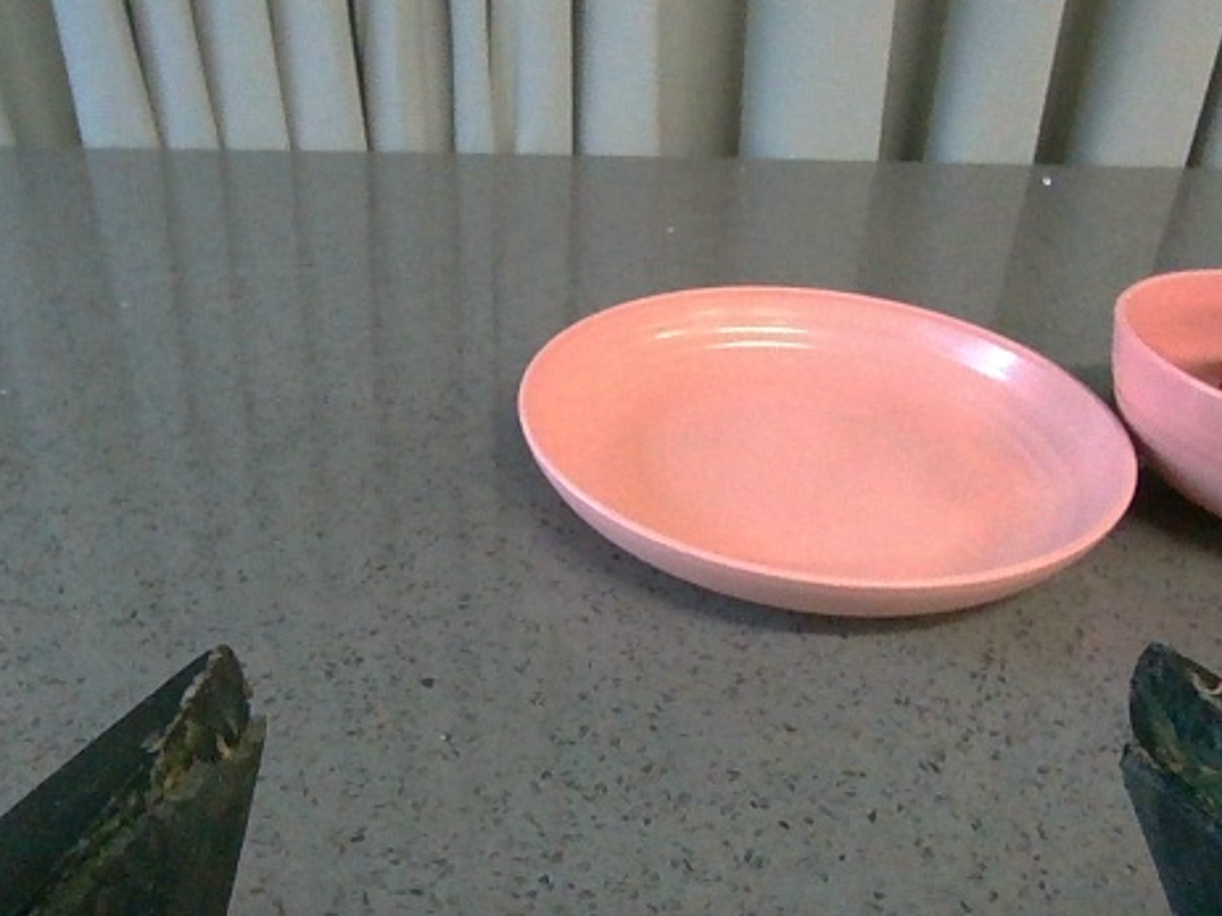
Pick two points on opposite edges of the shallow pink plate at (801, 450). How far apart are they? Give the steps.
Physical span ≈ 18.2 cm
Opposite edges: (520, 414), (1133, 490)
Span in pixels = √((1133 - 520)² + (490 - 414)²) = 618 px
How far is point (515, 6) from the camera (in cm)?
67.0
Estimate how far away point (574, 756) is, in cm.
24.7
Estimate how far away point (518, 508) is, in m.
0.338
